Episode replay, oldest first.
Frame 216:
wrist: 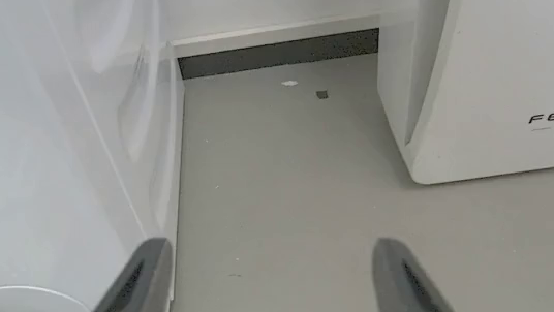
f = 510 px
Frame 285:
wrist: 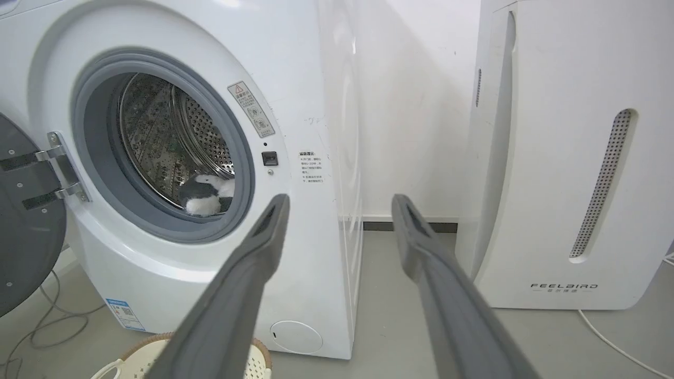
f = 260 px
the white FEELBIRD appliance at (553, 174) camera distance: 18.2 in
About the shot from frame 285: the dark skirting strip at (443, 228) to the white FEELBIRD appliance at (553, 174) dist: 20.8 in
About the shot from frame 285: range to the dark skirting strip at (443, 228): 37.8 in
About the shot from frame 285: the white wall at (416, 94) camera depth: 30.8 in
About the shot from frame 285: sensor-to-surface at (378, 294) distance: 29.5 in
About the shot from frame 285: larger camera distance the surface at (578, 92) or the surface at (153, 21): the surface at (578, 92)
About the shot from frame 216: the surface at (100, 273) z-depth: 16.3 in
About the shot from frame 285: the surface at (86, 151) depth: 17.8 in
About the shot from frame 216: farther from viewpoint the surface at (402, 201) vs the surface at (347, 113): the surface at (347, 113)
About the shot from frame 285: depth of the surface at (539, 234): 20.5 in
